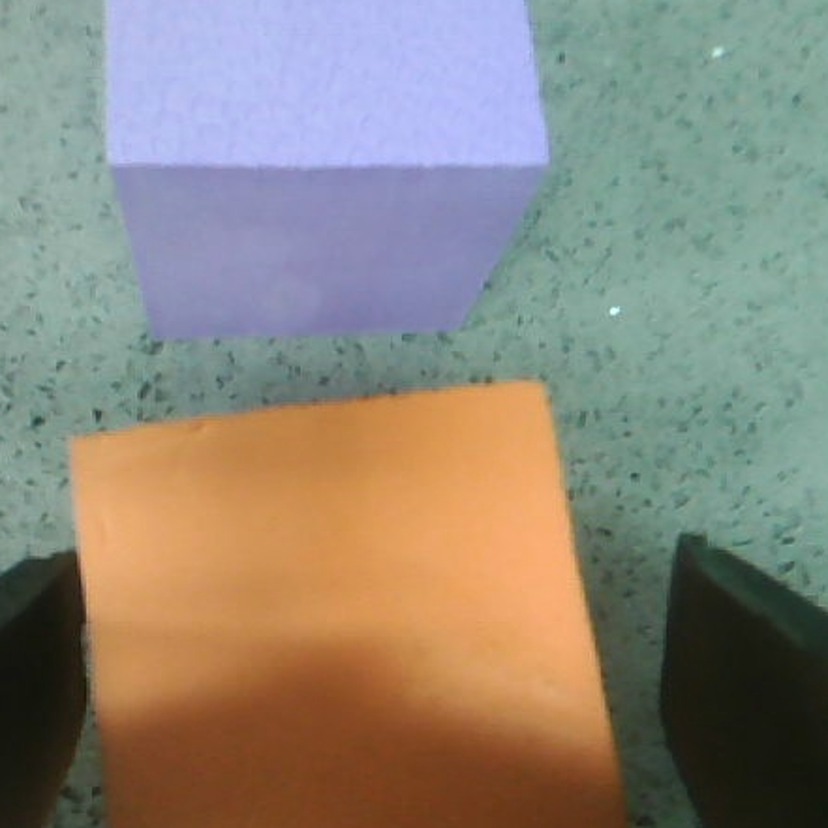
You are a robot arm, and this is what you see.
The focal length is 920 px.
Using the camera on my hand, how far up or down is the purple cube from where I point? Reply in plain English.
Looks like 6.0 centimeters up.
How far does the purple cube sit to either side of the jaws? Reply in plain English.
My estimate is 0.5 centimeters to the left.
how far do the fingers have to go forward to get to the purple cube
Reply in plain English.
Something like 2.5 centimeters.
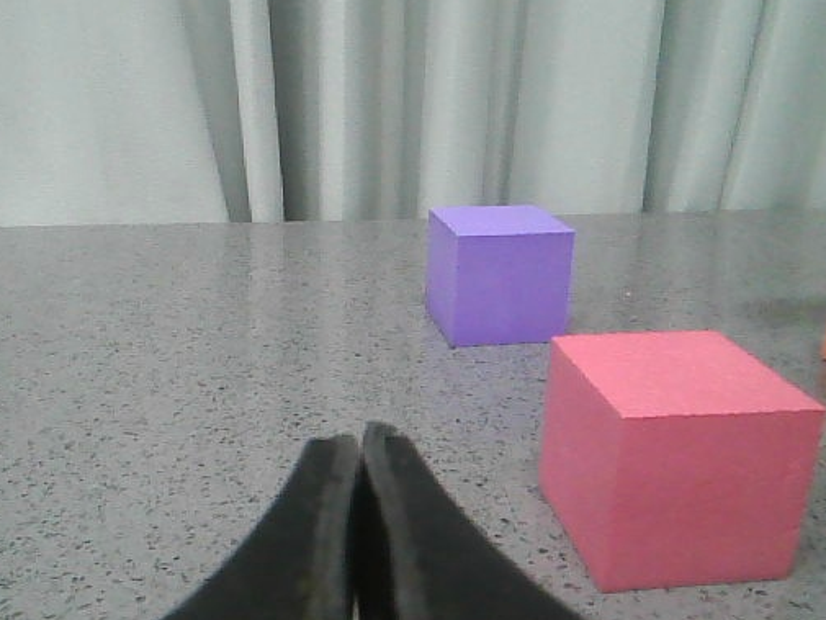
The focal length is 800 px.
How far does the pink-red cube seen at column 679, row 450 sit to either side of the jaws? Reply in plain English.
My estimate is 9.4 centimeters to the right.
how far do the fingers have to go forward to get to the pink-red cube seen at column 679, row 450
Reply in plain English.
Something like 10.4 centimeters.
